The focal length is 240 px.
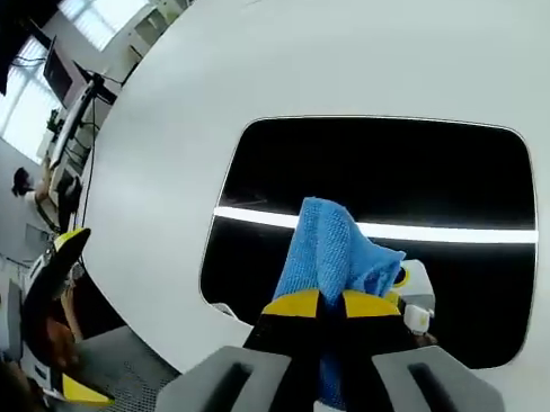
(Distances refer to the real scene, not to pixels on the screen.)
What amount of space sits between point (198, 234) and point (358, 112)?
0.173 metres

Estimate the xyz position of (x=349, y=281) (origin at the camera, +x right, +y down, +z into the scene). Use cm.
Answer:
(3.5, 3.8, 10.8)

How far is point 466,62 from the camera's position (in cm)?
13.6

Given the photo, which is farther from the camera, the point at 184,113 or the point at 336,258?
the point at 184,113

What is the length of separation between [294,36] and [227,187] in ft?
0.715

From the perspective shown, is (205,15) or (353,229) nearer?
(353,229)

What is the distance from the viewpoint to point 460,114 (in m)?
0.129

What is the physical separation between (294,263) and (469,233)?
0.104 m

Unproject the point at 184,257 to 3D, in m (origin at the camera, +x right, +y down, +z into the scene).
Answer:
(-0.086, 0.049, 0.209)

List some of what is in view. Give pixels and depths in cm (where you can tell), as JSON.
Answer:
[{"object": "mirror", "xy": [395, 181]}, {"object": "blue cloth", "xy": [327, 247], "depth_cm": 11.3}]

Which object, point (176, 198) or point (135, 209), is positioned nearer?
point (176, 198)

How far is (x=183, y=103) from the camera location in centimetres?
30.7

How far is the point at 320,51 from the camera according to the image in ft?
0.717

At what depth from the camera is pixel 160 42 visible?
1.920 ft

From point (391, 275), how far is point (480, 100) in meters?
0.160

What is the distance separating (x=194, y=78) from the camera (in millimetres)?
323

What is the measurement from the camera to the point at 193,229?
0.700 ft

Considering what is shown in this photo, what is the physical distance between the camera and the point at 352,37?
0.207 m
